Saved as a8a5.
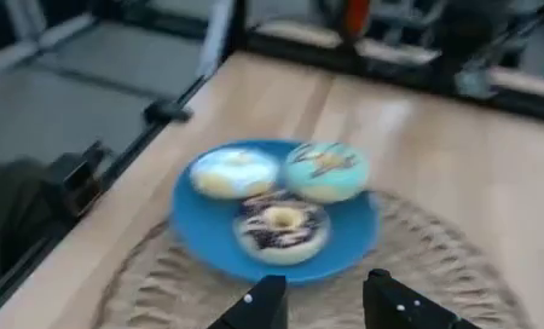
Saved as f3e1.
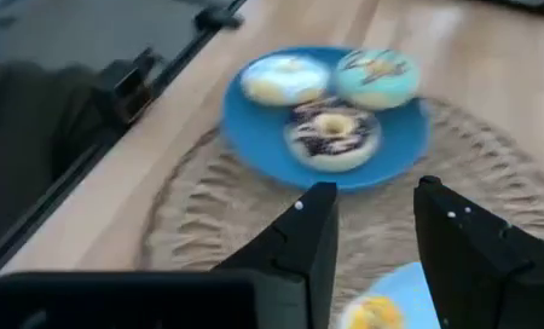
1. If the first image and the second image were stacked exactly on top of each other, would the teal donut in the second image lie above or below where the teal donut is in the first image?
above
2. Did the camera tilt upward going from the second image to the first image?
yes
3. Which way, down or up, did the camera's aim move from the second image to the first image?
up
